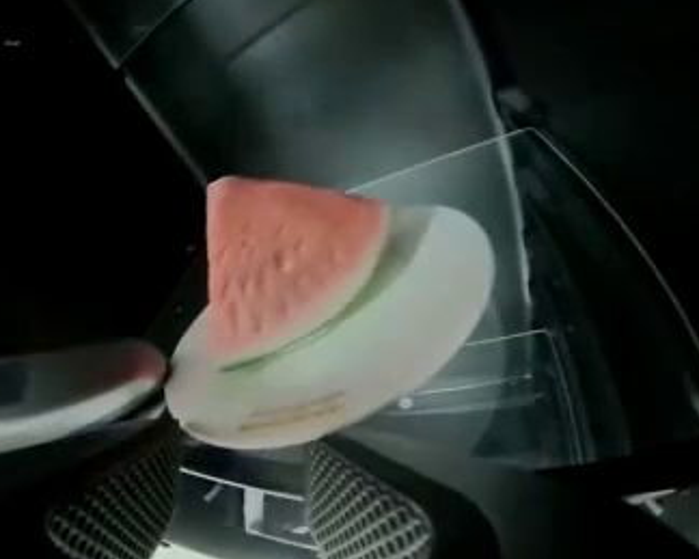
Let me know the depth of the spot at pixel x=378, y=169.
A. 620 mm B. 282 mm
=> B
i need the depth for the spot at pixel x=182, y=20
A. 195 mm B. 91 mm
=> A
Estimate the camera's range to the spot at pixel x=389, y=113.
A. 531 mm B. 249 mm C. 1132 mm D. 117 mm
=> B
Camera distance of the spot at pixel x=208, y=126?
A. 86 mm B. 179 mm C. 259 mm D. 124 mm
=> C
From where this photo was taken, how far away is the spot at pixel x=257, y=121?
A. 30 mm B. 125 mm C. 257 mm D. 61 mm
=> C
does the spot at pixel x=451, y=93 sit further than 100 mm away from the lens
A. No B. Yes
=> B
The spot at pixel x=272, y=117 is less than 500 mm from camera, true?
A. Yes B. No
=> A
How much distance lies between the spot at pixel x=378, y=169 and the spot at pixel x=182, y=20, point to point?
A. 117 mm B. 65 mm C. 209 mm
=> C
